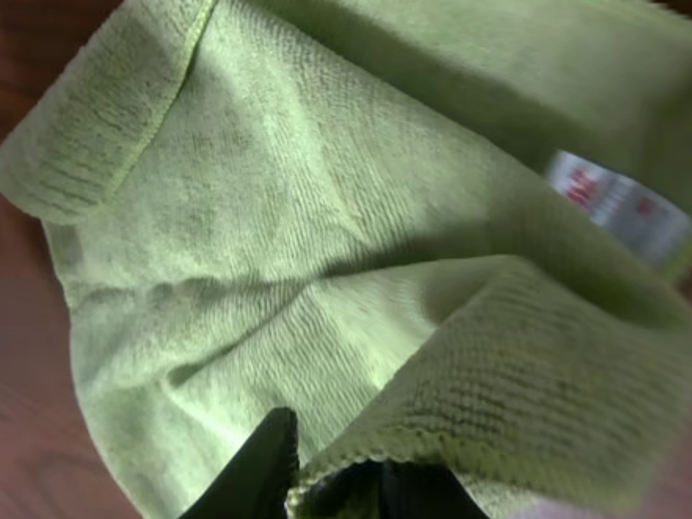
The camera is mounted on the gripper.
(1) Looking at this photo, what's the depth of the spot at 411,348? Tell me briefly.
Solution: Roughly 0.154 metres from the viewpoint.
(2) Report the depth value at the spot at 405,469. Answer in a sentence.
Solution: That's 0.069 metres.
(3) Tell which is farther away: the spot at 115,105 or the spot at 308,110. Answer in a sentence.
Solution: The spot at 115,105 sits farther back.
